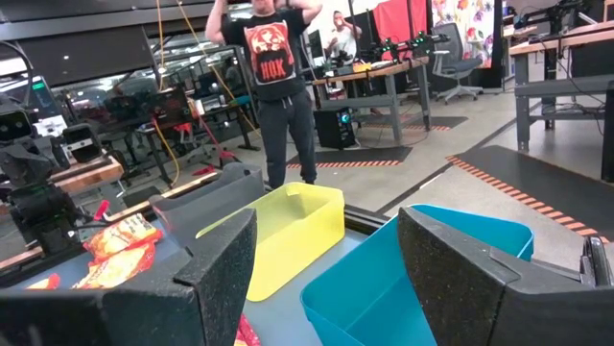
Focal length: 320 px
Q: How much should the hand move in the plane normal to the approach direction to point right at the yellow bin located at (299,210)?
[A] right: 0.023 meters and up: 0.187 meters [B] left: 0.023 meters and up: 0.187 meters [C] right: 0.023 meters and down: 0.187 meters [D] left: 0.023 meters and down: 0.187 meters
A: [D] left: 0.023 meters and down: 0.187 meters
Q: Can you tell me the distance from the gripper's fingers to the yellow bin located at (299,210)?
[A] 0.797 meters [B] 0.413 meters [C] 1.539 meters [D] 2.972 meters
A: [B] 0.413 meters
